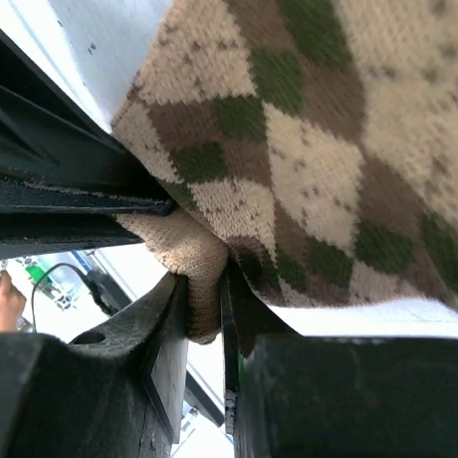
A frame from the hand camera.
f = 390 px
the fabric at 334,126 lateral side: Right.
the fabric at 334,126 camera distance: 6.5 centimeters.
